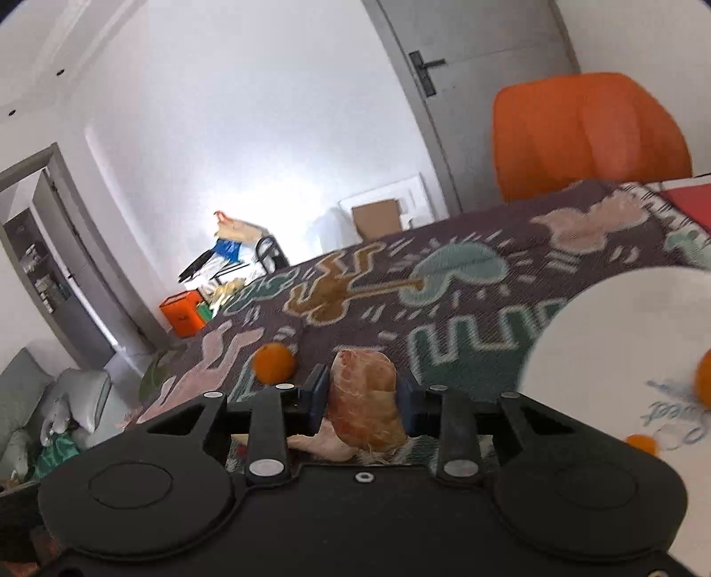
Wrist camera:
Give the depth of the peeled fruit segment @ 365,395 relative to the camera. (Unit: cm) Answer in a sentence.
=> The peeled fruit segment @ 365,395 sits 12 cm from the camera.
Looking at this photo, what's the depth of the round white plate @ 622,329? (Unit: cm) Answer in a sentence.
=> Along the camera's viewing axis, the round white plate @ 622,329 is 17 cm out.
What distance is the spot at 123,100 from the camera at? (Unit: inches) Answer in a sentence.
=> Measured from the camera, the spot at 123,100 is 60 in away.
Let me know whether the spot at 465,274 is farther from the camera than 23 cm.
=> Yes.
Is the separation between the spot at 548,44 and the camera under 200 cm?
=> Yes.
